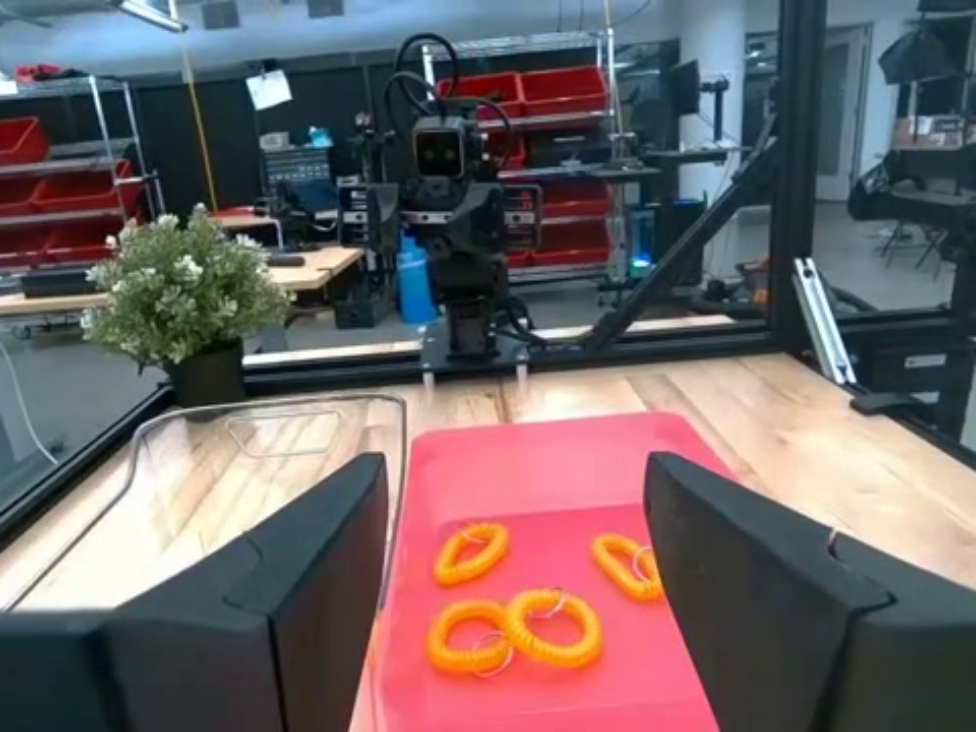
wrist frame vert delta from the gripper axis to the orange spring keychain @ (458,570) ... 8 in down
fingertips → the orange coil @ (533,600) ... 11 in
jaw tips to the orange spring keychain @ (458,570) forward along the approach axis ... 10 in
